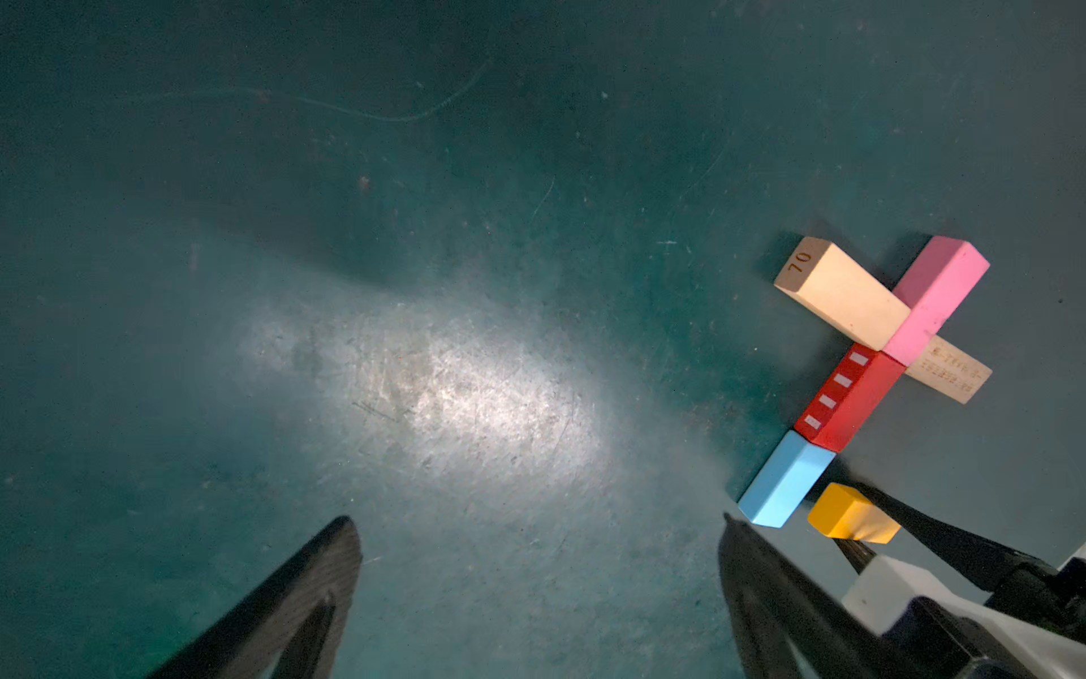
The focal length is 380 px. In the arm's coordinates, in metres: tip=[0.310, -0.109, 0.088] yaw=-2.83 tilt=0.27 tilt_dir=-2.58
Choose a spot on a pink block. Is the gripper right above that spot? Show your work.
Pink block: at (948, 267)
Going straight down, the gripper lands at: (493, 385)
Gap right in the picture ≈ 0.218 m
Gap up in the picture ≈ 0.038 m
Picture right, in the arm's axes = (cos(yaw), sin(yaw)) = (cos(-2.83), sin(-2.83)) = (-0.952, -0.307)
Picture up, in the arm's axes = (-sin(yaw), cos(yaw)) = (0.307, -0.952)
Move = gap right · picture right + gap up · picture up = 0.218 · (-0.952, -0.307) + 0.038 · (0.307, -0.952) = (-0.196, -0.103) m
Goal = tip + move = (0.310, -0.109) + (-0.196, -0.103) = (0.114, -0.212) m
Length of the move = √((-0.196)² + (-0.103)²) = 0.221 m
Lined up (within 0.02 m)? 0.221 ≥ 0.02, so no
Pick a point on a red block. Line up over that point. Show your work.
Red block: at (865, 375)
Going straight down, the gripper lands at: (493, 385)
Gap right in the picture ≈ 0.192 m
Gap up in the picture ≈ -0.016 m, ignoring height (the point only appears above the landing spot because of the viewpoint)
Picture right, in the arm's axes = (cos(yaw), sin(yaw)) = (cos(-2.83), sin(-2.83)) = (-0.952, -0.307)
Picture up, in the arm's axes = (-sin(yaw), cos(yaw)) = (0.307, -0.952)
Move = gap right · picture right + gap up · picture up = 0.192 · (-0.952, -0.307) + (-0.016) · (0.307, -0.952) = (-0.188, -0.044) m
Goal = tip + move = (0.310, -0.109) + (-0.188, -0.044) = (0.122, -0.153) m
Length of the move = √((-0.188)² + (-0.044)²) = 0.193 m
Lined up already (within 0.02 m)? 0.193 ≥ 0.02, so no
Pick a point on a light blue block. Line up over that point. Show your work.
Light blue block: at (797, 463)
Going straight down, the gripper lands at: (493, 385)
Gap right in the picture ≈ 0.165 m
Gap up in the picture ≈ -0.064 m
Picture right, in the arm's axes = (cos(yaw), sin(yaw)) = (cos(-2.83), sin(-2.83)) = (-0.952, -0.307)
Picture up, in the arm's axes = (-sin(yaw), cos(yaw)) = (0.307, -0.952)
Move = gap right · picture right + gap up · picture up = 0.165 · (-0.952, -0.307) + (-0.064) · (0.307, -0.952) = (-0.177, 0.010) m
Goal = tip + move = (0.310, -0.109) + (-0.177, 0.010) = (0.133, -0.099) m
Length of the move = √((-0.177)² + 0.010²) = 0.177 m
Lined up already (within 0.02 m)? 0.177 ≥ 0.02, so no
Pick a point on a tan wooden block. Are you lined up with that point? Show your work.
Tan wooden block: at (820, 276)
Going straight down, the gripper lands at: (493, 385)
Gap right in the picture ≈ 0.144 m
Gap up in the picture ≈ 0.038 m
Picture right, in the arm's axes = (cos(yaw), sin(yaw)) = (cos(-2.83), sin(-2.83)) = (-0.952, -0.307)
Picture up, in the arm's axes = (-sin(yaw), cos(yaw)) = (0.307, -0.952)
Move = gap right · picture right + gap up · picture up = 0.144 · (-0.952, -0.307) + 0.038 · (0.307, -0.952) = (-0.125, -0.080) m
Goal = tip + move = (0.310, -0.109) + (-0.125, -0.080) = (0.185, -0.189) m
Length of the move = √((-0.125)² + (-0.080)²) = 0.148 m
Lined up (within 0.02 m)? 0.148 ≥ 0.02, so no
